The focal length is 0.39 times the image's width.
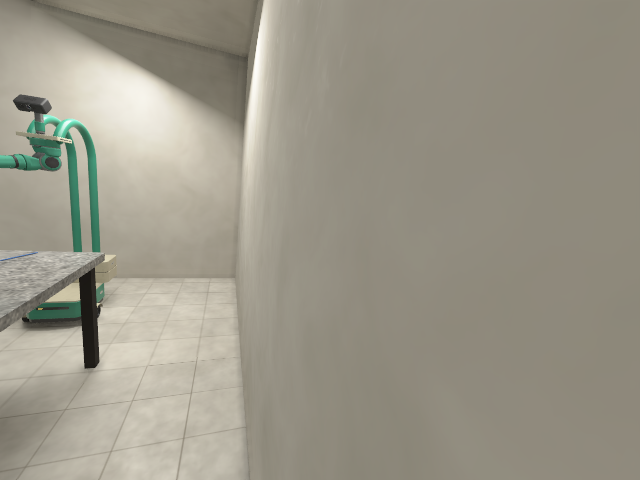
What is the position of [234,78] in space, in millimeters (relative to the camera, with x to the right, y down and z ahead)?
(-956, -1807, 2998)

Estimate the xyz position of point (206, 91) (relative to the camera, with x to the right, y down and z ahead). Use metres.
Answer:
(-1.245, -1.630, 2.941)

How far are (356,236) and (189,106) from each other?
331.1 centimetres

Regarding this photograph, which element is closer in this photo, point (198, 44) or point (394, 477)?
point (394, 477)

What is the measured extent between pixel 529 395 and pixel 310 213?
421 millimetres

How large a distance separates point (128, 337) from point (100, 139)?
81.03 inches

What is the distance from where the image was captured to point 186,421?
55.87 inches

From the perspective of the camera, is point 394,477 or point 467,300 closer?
point 467,300

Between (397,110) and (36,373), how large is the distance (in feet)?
7.943

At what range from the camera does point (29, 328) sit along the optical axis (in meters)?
2.015

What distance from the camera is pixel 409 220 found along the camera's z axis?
239 millimetres

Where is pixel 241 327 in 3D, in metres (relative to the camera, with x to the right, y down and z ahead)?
(-0.608, 0.678, 2.077)

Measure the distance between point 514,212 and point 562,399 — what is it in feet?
0.311

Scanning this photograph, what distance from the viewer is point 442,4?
0.213 m

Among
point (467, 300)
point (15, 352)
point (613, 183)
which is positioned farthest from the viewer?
point (15, 352)

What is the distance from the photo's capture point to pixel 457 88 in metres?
0.195

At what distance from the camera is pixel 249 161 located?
208.0cm

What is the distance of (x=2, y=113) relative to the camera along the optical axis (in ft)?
8.111

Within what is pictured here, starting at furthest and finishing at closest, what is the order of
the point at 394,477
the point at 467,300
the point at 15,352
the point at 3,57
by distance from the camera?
the point at 3,57
the point at 15,352
the point at 394,477
the point at 467,300

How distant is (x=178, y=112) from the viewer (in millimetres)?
2902

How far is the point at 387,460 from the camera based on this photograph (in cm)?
25.3

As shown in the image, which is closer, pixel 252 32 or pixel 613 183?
pixel 613 183

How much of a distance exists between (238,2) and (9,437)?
2971 millimetres
